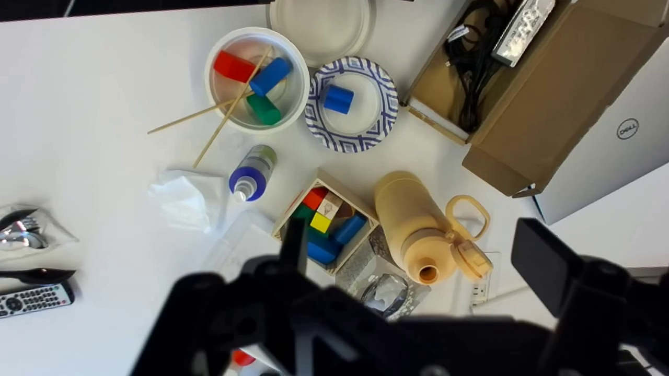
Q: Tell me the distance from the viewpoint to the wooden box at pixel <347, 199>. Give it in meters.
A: 0.647
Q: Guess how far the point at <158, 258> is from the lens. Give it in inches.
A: 28.1
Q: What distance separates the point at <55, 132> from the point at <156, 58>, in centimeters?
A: 21.4
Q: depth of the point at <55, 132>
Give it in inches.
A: 24.7
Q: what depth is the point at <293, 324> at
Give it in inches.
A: 3.8
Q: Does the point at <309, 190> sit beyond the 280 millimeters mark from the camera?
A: yes
